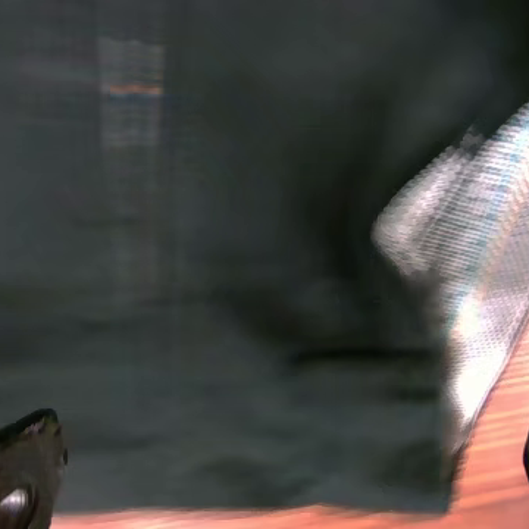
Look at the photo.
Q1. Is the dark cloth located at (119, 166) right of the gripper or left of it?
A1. Left.

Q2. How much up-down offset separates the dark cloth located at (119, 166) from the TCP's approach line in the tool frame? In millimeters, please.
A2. Up: 34 millimeters.

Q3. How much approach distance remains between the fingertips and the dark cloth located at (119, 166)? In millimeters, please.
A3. About 78 millimeters.

